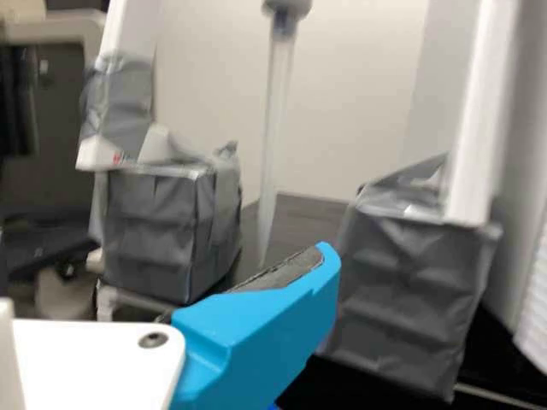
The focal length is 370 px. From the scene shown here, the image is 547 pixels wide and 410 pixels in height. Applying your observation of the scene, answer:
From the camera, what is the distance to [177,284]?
1.024 ft

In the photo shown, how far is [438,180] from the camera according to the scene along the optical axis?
299 mm

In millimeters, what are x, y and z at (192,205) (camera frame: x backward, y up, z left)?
(-297, 0, 64)

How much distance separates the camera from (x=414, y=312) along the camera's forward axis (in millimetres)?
231

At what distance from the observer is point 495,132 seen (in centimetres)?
20.0

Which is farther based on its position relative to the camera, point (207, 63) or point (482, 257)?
point (207, 63)

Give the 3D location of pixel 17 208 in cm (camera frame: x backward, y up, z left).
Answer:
(-47.2, -0.4, 31.9)

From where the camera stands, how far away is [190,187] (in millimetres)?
296

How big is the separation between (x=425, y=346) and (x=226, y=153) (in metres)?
0.279

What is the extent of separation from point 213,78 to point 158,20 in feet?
1.823

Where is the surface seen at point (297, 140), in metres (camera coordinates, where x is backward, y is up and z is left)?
(-0.831, 0.146, -0.053)

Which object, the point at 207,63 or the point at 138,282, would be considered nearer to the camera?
the point at 138,282

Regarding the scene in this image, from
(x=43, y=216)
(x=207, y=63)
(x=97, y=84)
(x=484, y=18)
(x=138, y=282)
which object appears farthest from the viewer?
(x=207, y=63)

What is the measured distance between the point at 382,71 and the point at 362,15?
11.4 cm

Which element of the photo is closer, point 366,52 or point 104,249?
point 104,249

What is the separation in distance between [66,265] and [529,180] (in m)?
0.394

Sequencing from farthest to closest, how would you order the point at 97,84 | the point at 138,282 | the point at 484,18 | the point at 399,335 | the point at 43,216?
the point at 43,216, the point at 138,282, the point at 97,84, the point at 399,335, the point at 484,18

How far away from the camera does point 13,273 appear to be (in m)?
0.312

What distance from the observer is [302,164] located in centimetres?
83.5

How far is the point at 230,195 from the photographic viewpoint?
14.10 inches

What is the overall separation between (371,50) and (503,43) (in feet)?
1.951

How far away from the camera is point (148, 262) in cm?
31.7

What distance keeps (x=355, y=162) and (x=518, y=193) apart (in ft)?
1.852
